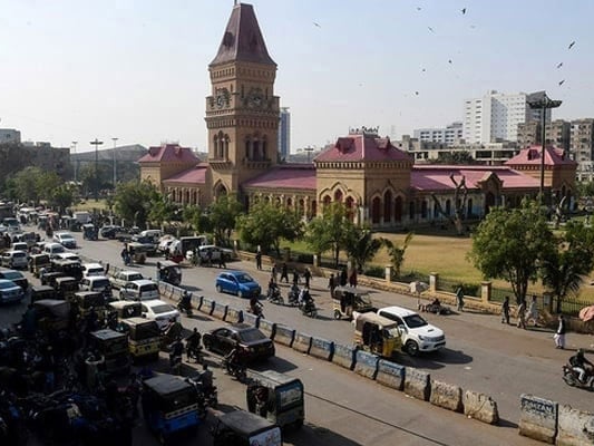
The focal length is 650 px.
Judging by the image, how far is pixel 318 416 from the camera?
16727mm

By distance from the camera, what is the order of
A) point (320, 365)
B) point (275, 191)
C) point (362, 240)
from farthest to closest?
1. point (275, 191)
2. point (362, 240)
3. point (320, 365)

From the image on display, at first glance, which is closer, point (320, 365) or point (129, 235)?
point (320, 365)

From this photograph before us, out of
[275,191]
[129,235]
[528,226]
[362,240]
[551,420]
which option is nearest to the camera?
[551,420]

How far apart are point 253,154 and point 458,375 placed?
5668 cm

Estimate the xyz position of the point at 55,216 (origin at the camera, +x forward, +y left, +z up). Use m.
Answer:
(66.88, 24.82, 0.63)

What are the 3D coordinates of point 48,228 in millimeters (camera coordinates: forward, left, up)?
(60030, 22891, -459)

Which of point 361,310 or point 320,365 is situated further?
point 361,310

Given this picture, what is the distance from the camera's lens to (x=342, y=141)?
6121 cm

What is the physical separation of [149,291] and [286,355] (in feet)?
31.4

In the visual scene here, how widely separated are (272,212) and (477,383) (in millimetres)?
24254

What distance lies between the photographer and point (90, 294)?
2579 centimetres

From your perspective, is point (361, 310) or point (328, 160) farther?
point (328, 160)

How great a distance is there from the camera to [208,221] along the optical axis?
49.0m

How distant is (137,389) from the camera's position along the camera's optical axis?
16.8 m

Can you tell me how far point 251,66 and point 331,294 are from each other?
45510 mm

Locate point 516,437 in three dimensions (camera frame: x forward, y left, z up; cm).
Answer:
(1542, -527, -515)

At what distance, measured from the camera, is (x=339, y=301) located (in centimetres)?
2830

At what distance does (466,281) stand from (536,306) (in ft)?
27.2

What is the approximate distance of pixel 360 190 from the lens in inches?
2308

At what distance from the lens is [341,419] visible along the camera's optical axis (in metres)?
16.5

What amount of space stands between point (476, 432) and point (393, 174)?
1820 inches

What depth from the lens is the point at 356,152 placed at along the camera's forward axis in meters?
59.9
